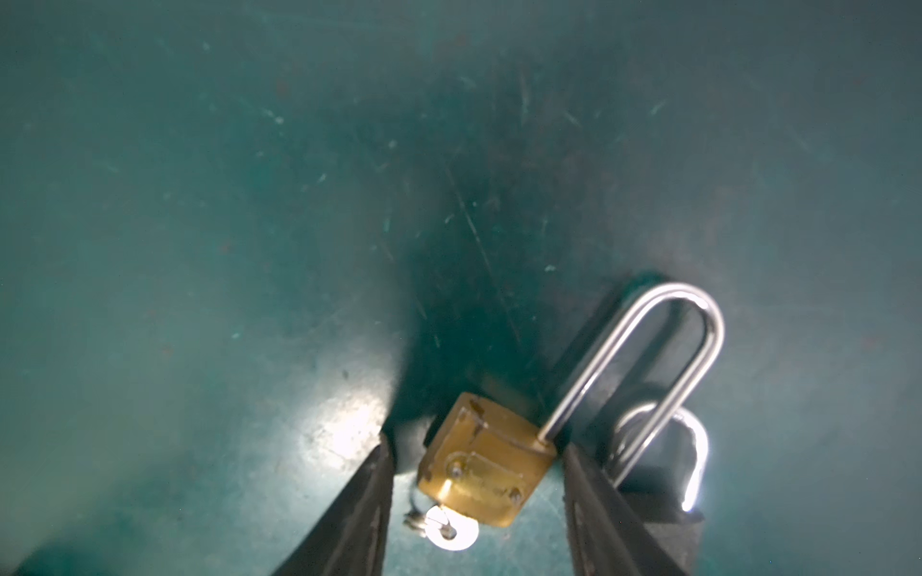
Prompt: If a vertical crop line were drawn between the shackle @ x=670, y=291 and the padlock @ x=491, y=454, which side, left or right, should you keep to retain the padlock @ x=491, y=454? Format: JSON
Response: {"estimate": "left"}

Prompt: Does a tool sliding straight from the shackle @ x=670, y=291 to the padlock @ x=491, y=454 move toward the image's right edge? Format: JSON
Response: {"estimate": "no"}

Prompt: Reading the image from its top edge downward, does the shackle @ x=670, y=291 come after the padlock @ x=491, y=454? Format: JSON
Response: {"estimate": "no"}

